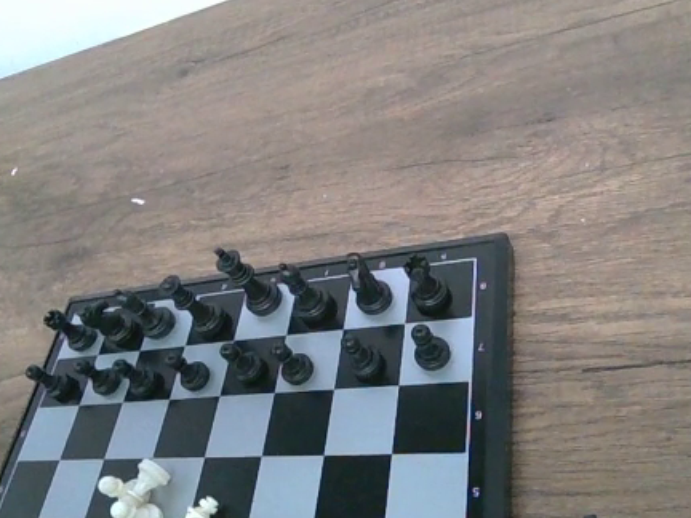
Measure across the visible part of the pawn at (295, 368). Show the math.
True span ≈ 2.2 cm
Edge pixels: (272, 354), (311, 377)
Span in the image = √((311 − 272)² + (377 − 354)²) = 45 px
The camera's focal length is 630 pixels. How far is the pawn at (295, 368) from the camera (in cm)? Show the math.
Distance from the camera = focal length × true span ÷ span in the image = 630 × 2.2 ÷ 45 = 30.8 cm
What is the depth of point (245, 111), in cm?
46.2
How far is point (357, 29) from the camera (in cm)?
46.2
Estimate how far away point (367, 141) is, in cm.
39.4
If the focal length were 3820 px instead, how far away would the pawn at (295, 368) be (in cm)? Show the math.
Distance from the camera = focal length × true span ÷ span in the image = 3820 × 2.2 ÷ 45 = 186.8 cm
